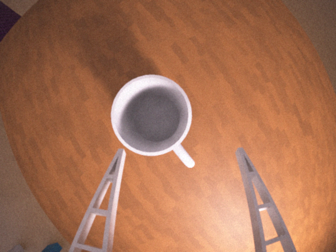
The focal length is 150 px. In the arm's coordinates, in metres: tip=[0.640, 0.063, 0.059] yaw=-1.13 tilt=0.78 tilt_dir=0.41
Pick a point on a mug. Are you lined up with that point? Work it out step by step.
Mug: pixel (153, 116)
Where the gripper would land if lowered vertically: (178, 145)
Offset right in the picture ≈ -0.031 m
Offset up in the picture ≈ 0.032 m
Picture right, in the arm's axes = (cos(yaw), sin(yaw)) = (cos(-1.13), sin(-1.13)) = (0.427, -0.904)
Picture up, in the arm's axes = (-sin(yaw), cos(yaw)) = (0.904, 0.427)
Move = offset right × picture right + offset up × picture up = -0.031 × (0.427, -0.904) + 0.032 × (0.904, 0.427) = (0.016, 0.042) m
New position = tip + move = (0.640, 0.063) + (0.016, 0.042) = (0.656, 0.105) m
Length of the move = √(0.016² + 0.042²) = 0.045 m
Lined up (within 0.02 m)? 0.045 ≥ 0.02, so no
